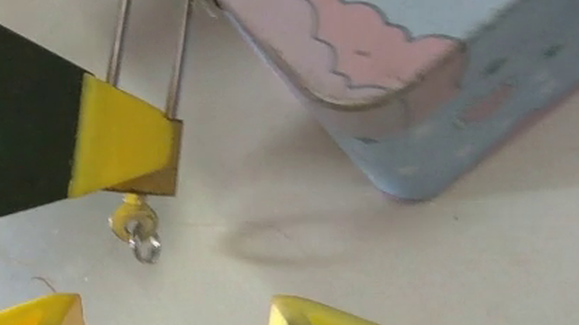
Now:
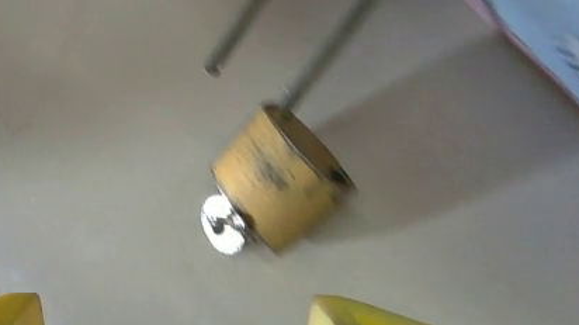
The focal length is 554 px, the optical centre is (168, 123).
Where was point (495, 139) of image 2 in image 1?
[286, 103]
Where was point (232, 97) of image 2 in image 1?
[146, 69]
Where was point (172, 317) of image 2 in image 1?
[73, 206]
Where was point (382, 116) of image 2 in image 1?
[229, 85]
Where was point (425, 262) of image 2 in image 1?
[230, 174]
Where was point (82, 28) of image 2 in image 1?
[66, 19]
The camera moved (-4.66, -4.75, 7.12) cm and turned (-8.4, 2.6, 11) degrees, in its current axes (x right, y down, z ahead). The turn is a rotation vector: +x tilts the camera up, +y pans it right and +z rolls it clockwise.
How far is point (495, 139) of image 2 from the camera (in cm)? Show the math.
Same point in image 1: (286, 103)
Lens distortion: small
With the camera's turn undone = (286, 103) rotated by (8.4, -2.6, -11) degrees = (248, 1)
Parallax in x = 248 − 495 = -247 px
Pixels from centre = 248 − 168 = 80 px
Depth = (focal length × move right − pixels from centre × move ahead) ÷ parallax = (554 × (-4.66) − 80 × 7.12) ÷ (-247) = (-2581.64 − 569.6) ÷ (-247) = -3151.24 ÷ (-247) = 12.8 cm
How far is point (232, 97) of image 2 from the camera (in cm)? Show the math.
Same point in image 1: (146, 69)
Lens distortion: small
With the camera's turn undone = (146, 69) rotated by (8.4, -2.6, -11) degrees = (102, -7)
Parallax in x = 102 − 232 = -130 px
Pixels from centre = 102 − 168 = -66 px
Depth = (focal length × move right − pixels from centre × move ahead) ÷ parallax = (554 × (-4.66) − (-66) × 7.12) ÷ (-130) = (-2581.64 − (-469.92)) ÷ (-130) = -2111.72 ÷ (-130) = 16.2 cm
